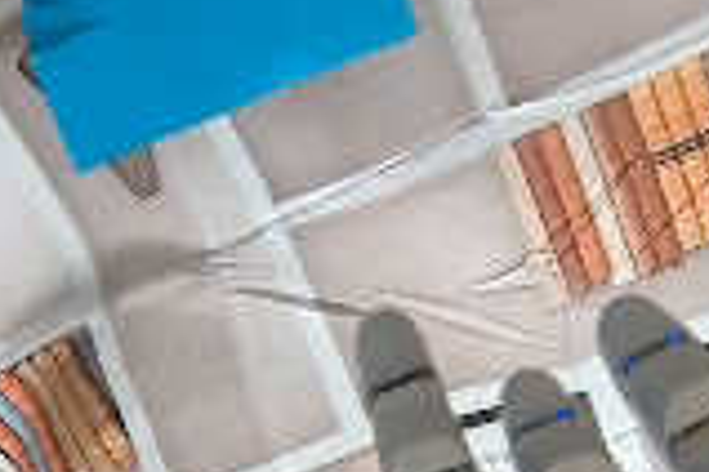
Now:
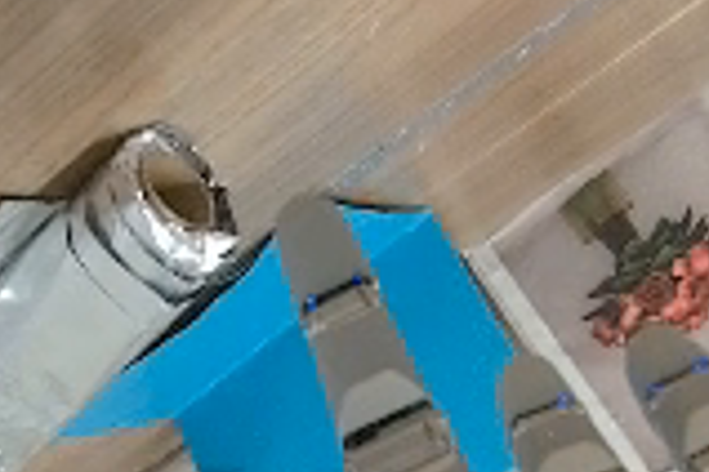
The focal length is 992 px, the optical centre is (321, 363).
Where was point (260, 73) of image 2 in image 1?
out of view
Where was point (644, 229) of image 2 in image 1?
out of view
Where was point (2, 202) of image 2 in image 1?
out of view
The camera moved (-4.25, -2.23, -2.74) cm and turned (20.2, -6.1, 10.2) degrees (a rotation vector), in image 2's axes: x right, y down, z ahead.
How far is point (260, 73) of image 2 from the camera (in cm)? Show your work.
Match in image 1: out of view, so can't triangulate
Depth ~ 31.1 cm
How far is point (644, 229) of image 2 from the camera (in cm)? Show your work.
Match in image 1: out of view, so can't triangulate
Depth ~ 64.9 cm
